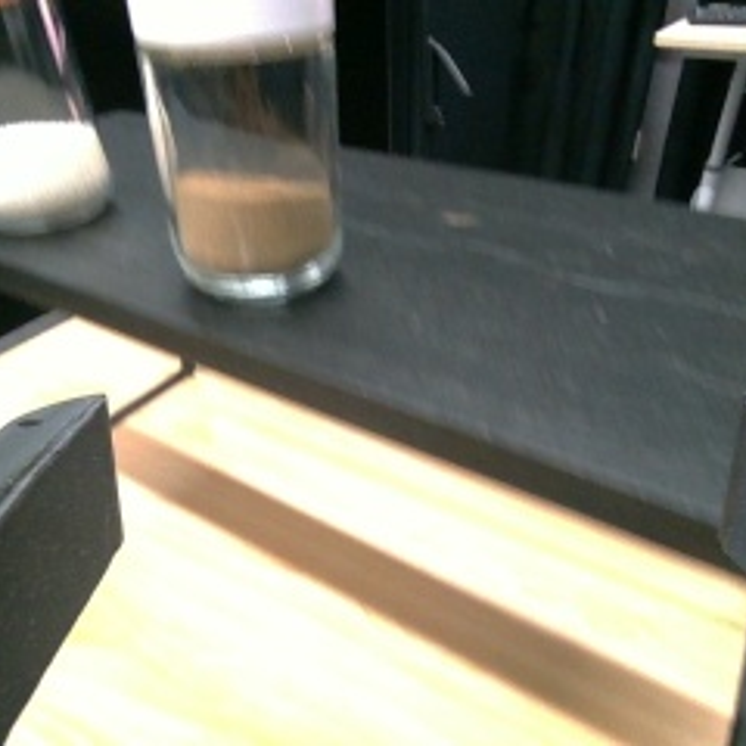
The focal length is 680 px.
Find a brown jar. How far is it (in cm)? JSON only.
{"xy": [247, 172], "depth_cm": 20.6}
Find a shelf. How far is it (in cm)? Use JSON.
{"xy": [567, 343], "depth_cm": 21.2}
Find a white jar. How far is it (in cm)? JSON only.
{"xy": [13, 125], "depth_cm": 27.3}
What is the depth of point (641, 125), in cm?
200.9
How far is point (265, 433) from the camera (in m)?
0.493
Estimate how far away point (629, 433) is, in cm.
17.5
